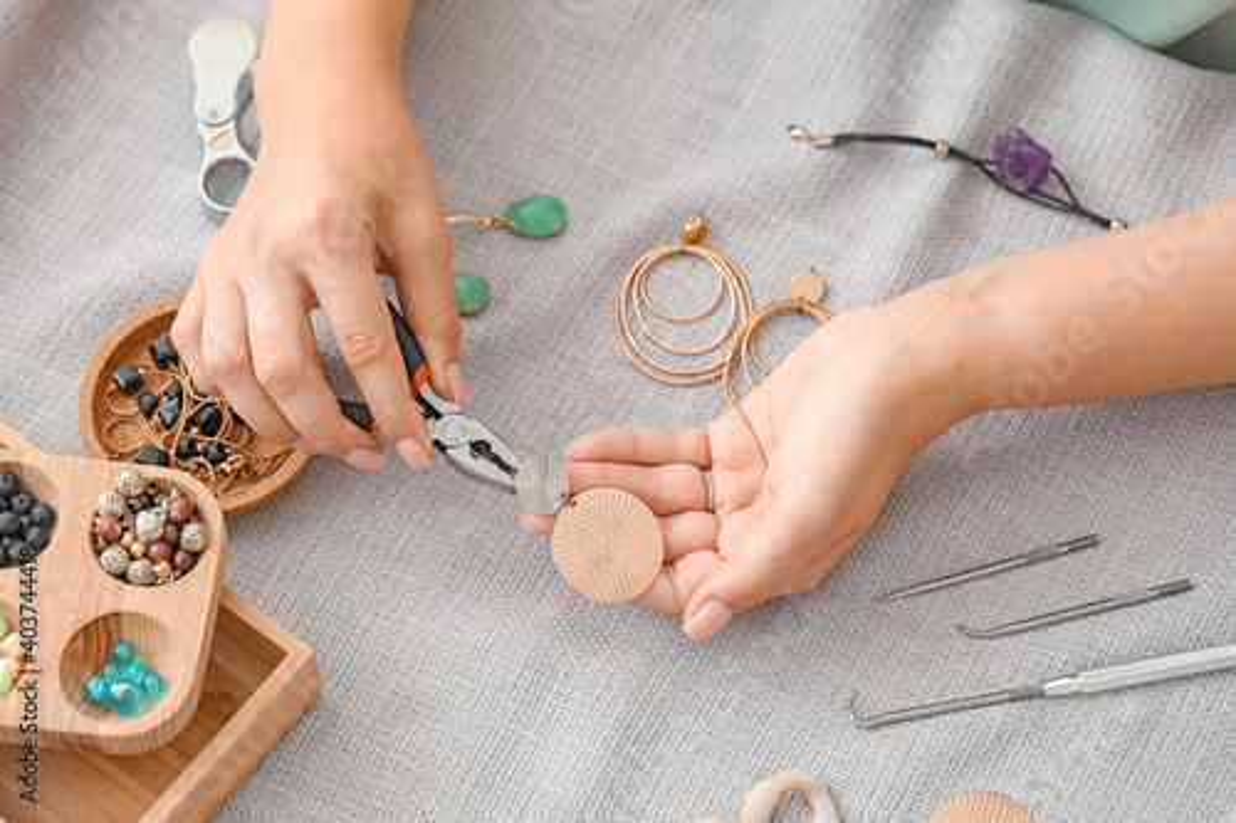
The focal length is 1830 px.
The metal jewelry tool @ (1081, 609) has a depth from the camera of 734mm.
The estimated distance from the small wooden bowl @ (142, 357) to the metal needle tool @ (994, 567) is 359mm.
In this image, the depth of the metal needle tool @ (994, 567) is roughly 738mm.
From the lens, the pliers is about 713mm away.
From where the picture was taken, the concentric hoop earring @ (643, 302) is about 782mm away.
